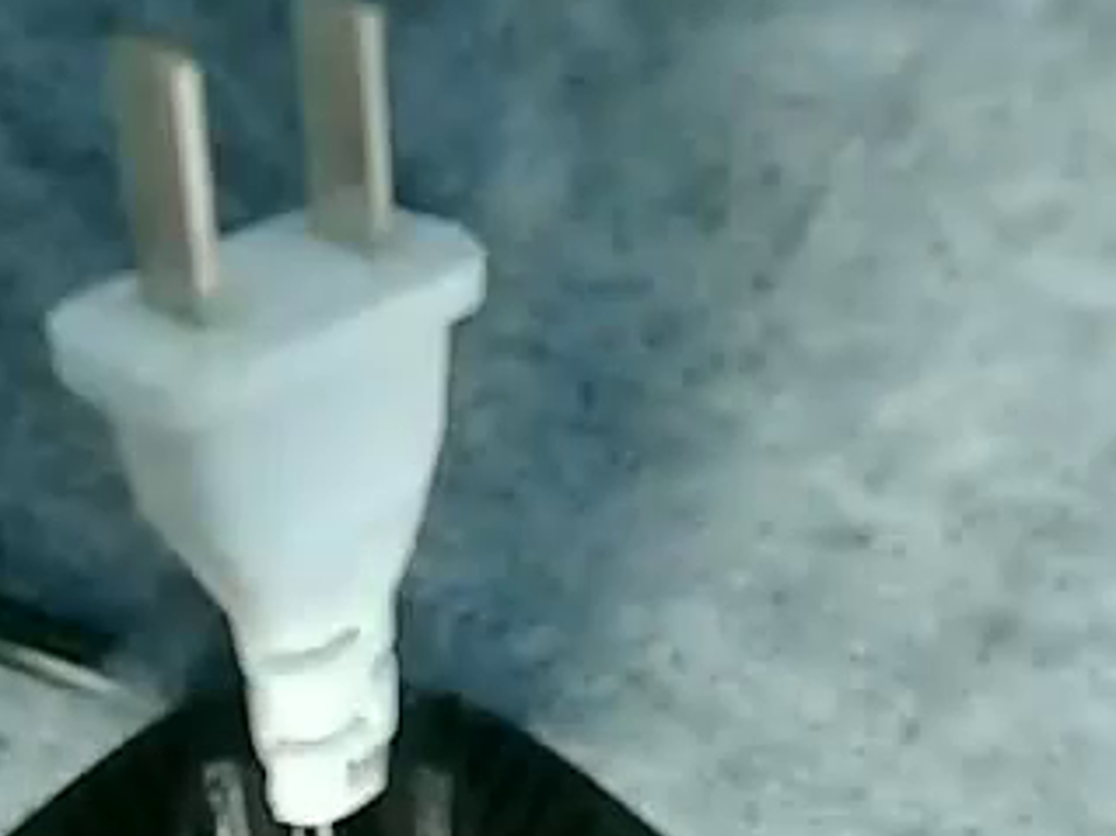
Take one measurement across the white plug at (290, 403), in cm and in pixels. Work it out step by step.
True size ≈ 2.3 cm
Endpoints: (53, 356), (441, 433)
Size in pixels = sqrt((441 - 53)^2 + (433 - 356)^2) = 396 px
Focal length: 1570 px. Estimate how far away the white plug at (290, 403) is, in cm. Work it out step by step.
Depth = focal length * true size / size in pixels = 1570 * 2.3 / 396 = 9.1 cm
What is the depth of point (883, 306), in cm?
9.5
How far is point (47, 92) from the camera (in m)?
0.094
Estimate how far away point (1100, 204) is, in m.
0.091
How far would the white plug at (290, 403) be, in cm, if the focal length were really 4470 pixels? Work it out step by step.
Depth = focal length * true size / size in pixels = 4470 * 2.3 / 396 = 26.0 cm
